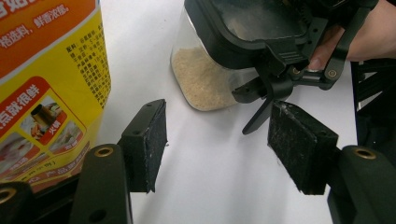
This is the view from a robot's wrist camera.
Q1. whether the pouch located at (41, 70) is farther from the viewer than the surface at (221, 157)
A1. No

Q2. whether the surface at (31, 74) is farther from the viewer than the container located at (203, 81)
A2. No

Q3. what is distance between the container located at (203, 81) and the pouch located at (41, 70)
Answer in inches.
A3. 4.6 in or so.

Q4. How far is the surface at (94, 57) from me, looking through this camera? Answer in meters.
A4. 0.092 m from the camera.

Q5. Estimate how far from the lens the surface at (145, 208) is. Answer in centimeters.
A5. It's roughly 14.1 cm from the lens.

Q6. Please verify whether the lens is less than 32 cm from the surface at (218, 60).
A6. Yes

